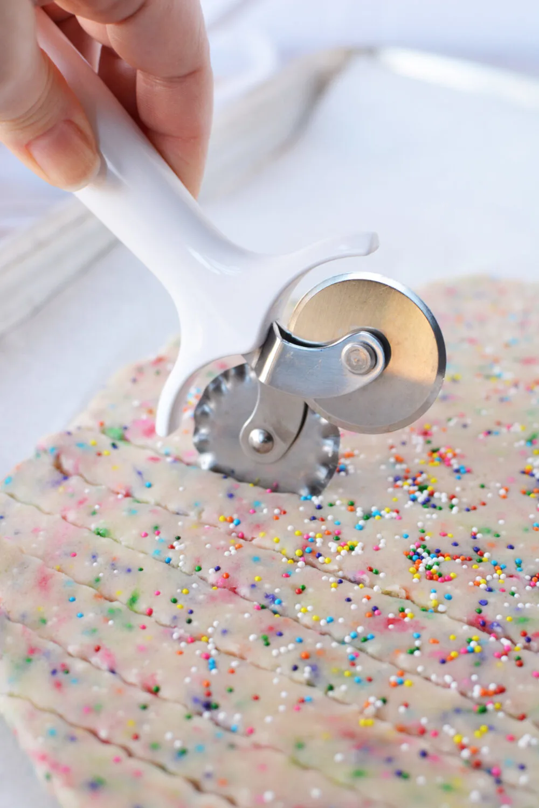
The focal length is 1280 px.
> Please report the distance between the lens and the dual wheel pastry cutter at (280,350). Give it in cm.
33.1cm
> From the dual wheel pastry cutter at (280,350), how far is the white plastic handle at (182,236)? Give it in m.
0.039m
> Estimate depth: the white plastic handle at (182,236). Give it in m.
0.328m
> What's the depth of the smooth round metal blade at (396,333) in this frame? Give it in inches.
12.7in
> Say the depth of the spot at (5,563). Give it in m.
0.345m
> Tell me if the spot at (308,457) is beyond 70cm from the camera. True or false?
false
